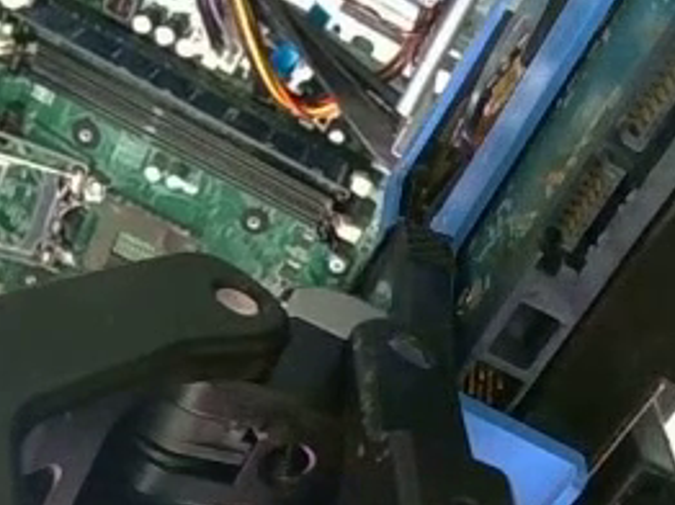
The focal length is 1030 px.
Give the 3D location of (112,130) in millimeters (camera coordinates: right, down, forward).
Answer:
(-90, -48, 434)

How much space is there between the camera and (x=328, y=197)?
0.422 m

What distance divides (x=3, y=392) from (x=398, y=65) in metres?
0.281

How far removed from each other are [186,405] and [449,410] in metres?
0.028

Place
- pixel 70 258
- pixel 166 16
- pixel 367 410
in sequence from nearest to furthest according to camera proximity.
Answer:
pixel 367 410
pixel 166 16
pixel 70 258

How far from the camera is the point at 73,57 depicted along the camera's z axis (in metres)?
0.418

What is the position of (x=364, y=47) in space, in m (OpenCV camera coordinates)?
(0.010, -0.069, 0.360)

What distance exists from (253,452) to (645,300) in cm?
5.3

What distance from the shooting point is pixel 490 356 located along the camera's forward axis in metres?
0.135

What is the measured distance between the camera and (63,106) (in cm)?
43.3

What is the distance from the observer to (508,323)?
135 millimetres

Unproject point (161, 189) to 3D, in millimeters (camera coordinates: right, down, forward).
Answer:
(-72, -25, 442)

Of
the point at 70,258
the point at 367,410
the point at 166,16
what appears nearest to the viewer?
the point at 367,410

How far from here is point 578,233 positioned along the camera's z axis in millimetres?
126

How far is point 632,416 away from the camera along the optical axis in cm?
13.0

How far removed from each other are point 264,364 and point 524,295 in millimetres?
37

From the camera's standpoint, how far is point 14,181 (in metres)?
0.450

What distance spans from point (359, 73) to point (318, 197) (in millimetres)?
80

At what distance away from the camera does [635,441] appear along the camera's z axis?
5.08 inches

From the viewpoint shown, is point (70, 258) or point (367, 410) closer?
point (367, 410)

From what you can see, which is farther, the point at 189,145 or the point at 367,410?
the point at 189,145
